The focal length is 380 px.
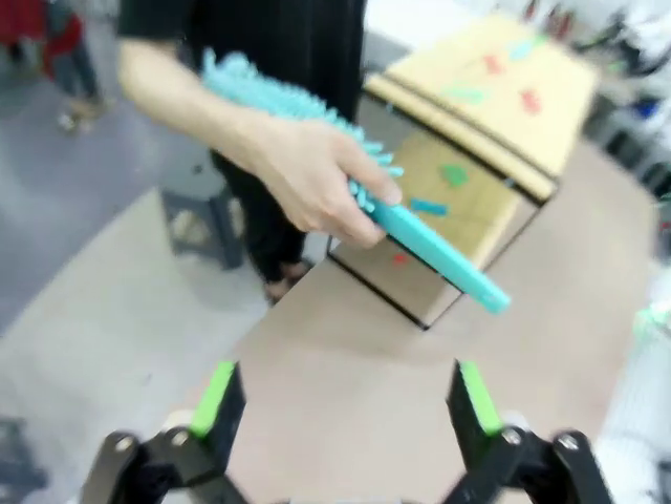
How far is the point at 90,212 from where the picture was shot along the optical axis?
1.59 meters

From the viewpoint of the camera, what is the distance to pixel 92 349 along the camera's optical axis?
4.371 feet

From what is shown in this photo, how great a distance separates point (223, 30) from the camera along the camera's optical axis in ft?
1.49

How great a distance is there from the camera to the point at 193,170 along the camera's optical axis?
128.1 cm

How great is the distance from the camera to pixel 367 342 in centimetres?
57.0

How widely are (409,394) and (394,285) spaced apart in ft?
0.59

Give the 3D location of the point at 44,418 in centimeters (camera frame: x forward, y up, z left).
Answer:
(114.7, -67.2, 124.4)

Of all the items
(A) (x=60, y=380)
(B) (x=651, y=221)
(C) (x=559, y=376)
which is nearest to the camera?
(C) (x=559, y=376)

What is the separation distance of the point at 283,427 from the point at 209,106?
1.369ft

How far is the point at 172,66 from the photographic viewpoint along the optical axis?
0.36 meters

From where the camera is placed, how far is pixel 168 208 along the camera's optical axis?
51.91 inches

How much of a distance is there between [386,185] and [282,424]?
37.2cm

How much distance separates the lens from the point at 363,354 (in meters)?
0.56

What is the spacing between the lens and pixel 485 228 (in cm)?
50.1

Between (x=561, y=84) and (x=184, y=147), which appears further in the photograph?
(x=184, y=147)

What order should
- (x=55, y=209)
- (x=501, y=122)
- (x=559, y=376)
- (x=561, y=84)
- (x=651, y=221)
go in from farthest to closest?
(x=55, y=209), (x=651, y=221), (x=559, y=376), (x=561, y=84), (x=501, y=122)

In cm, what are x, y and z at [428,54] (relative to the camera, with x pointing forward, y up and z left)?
(38.7, 23.5, -10.1)

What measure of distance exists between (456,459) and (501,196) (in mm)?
400

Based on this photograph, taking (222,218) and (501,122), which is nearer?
(501,122)

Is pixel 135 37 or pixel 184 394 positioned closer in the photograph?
pixel 135 37

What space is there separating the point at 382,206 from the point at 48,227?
76.90 inches

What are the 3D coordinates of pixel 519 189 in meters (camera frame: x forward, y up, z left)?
(0.305, 0.060, -0.157)

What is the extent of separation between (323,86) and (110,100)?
2.13 m
